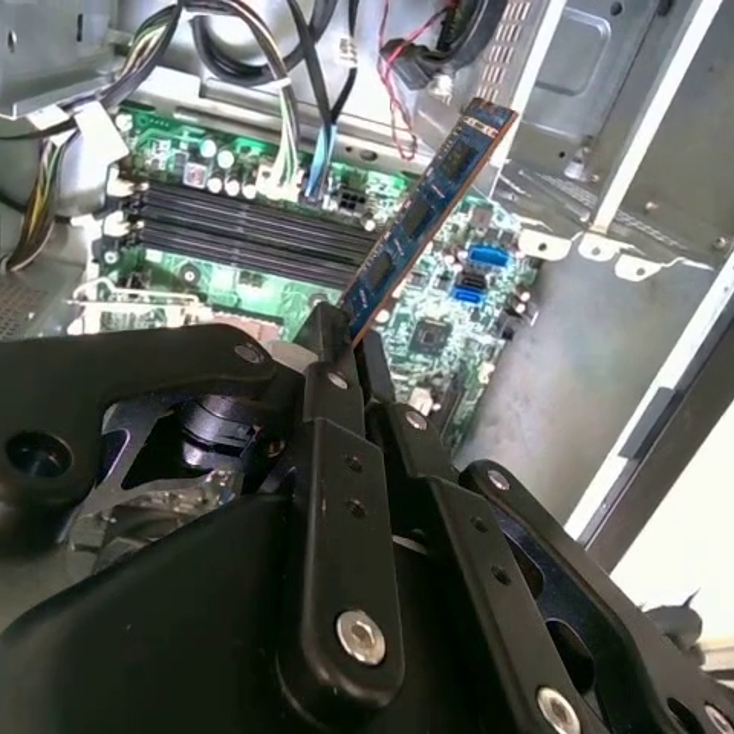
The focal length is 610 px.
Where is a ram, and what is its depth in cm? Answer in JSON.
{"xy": [430, 201], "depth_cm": 14.4}
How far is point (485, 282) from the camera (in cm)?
34.2
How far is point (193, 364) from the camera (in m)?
0.10
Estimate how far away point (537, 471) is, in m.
0.32
